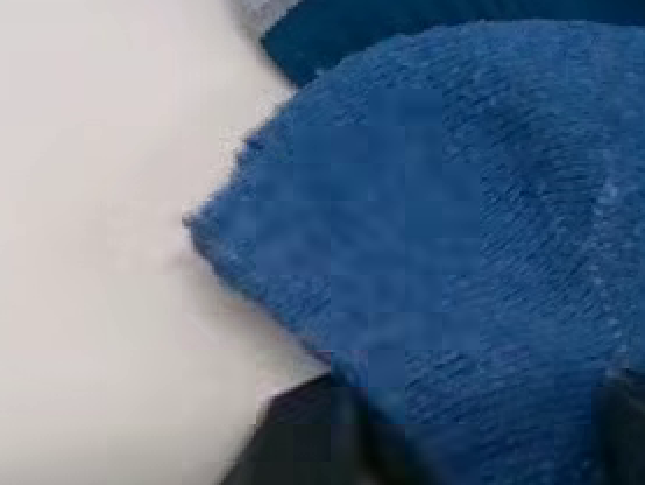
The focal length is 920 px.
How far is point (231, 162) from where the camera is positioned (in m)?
0.12

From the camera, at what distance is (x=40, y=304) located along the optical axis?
4.09 inches

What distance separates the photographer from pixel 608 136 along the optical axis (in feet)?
0.34

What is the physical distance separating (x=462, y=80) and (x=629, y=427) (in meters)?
0.05

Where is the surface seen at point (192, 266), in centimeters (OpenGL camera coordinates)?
(-1.4, -0.3, -10.5)

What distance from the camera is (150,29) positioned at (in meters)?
0.13

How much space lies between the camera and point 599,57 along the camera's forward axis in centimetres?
10.9

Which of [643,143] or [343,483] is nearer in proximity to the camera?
[343,483]

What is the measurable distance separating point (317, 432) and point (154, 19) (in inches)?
2.99

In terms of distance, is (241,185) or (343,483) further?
(241,185)

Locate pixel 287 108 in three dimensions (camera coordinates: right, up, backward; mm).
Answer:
(-4, 15, -110)

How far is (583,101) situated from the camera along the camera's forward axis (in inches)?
4.15

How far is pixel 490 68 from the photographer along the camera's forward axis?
108 mm

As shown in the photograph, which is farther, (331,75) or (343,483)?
(331,75)

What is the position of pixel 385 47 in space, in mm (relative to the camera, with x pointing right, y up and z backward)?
(8, 23, -112)

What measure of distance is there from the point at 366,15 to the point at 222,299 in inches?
1.82

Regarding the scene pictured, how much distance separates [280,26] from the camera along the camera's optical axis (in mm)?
129

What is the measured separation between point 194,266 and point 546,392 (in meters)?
0.04

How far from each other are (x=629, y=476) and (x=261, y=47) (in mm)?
77

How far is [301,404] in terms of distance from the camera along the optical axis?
8.6 cm
